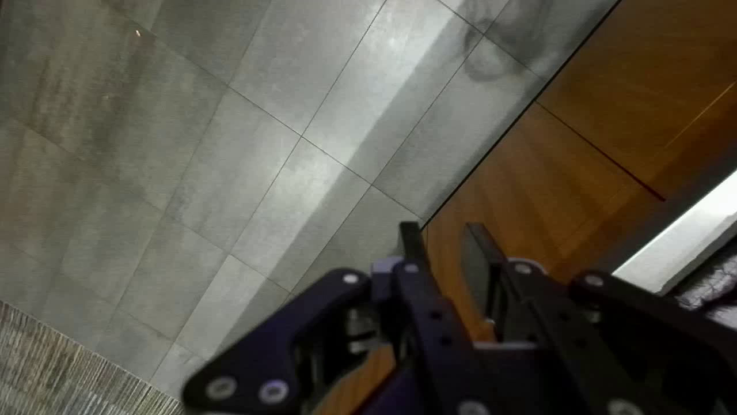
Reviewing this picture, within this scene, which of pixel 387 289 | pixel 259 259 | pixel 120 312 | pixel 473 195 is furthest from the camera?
pixel 120 312

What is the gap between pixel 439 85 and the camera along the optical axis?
144.5 centimetres

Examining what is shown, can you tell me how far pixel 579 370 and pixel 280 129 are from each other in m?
1.594

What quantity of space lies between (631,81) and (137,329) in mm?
2256

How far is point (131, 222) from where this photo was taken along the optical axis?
1844 mm

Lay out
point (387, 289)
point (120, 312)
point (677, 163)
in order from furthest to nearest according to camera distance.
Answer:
1. point (120, 312)
2. point (677, 163)
3. point (387, 289)

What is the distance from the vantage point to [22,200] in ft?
6.174

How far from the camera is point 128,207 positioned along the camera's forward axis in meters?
1.816

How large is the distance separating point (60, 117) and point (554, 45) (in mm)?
1856

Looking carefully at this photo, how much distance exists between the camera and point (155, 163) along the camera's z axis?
1.717 m

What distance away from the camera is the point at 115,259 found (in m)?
1.938

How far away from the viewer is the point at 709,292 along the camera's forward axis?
0.508m

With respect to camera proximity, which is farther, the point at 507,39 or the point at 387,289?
the point at 507,39

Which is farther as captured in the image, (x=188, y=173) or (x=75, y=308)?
(x=75, y=308)

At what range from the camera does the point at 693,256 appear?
51.3cm

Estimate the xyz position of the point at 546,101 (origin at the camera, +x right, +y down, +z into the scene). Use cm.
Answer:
(51.3, -30.8, 122.3)

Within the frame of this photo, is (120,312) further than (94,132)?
Yes

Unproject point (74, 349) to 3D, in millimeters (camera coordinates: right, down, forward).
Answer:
(-1541, 740, 2213)

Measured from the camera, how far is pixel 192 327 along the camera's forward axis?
204.3 centimetres

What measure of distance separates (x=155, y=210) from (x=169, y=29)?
74.2cm

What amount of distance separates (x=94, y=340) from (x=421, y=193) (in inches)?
73.05

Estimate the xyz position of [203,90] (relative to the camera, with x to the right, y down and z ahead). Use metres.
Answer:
(-0.617, -0.434, 1.573)

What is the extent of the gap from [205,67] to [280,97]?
11.36 inches
